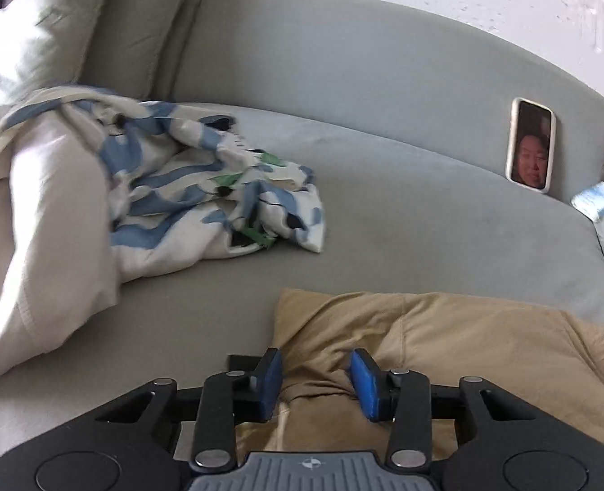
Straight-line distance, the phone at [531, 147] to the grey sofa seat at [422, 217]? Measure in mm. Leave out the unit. 328
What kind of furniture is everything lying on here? Everything is lying on a grey upholstered sofa.
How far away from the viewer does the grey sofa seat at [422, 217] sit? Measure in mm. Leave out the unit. 319
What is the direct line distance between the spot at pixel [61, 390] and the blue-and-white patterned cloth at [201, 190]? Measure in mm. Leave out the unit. 170
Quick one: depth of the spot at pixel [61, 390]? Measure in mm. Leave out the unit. 122
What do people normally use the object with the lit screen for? It is a phone, normally used for calls, messages and video chats.
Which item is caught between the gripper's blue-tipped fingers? A piece of tan or brown fabric is between the blue-tipped fingers.
